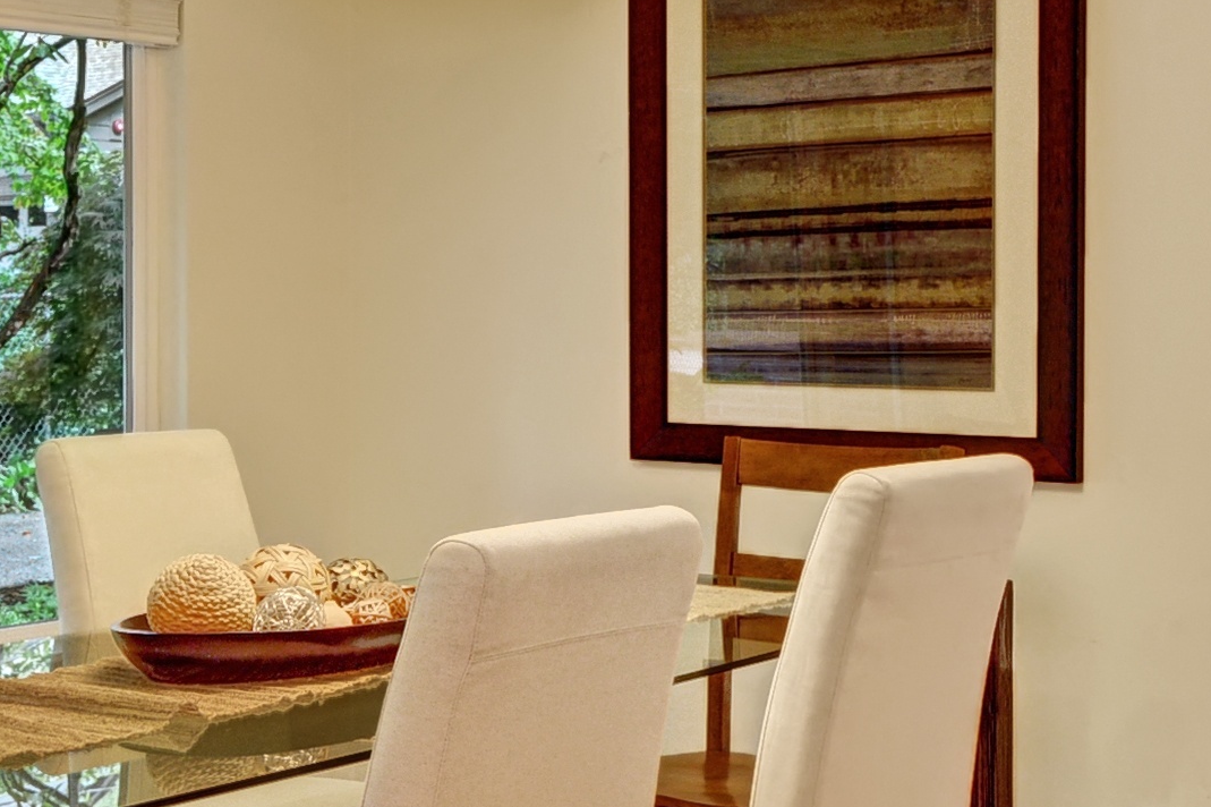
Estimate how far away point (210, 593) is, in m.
2.615
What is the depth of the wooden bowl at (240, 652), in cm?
259.4
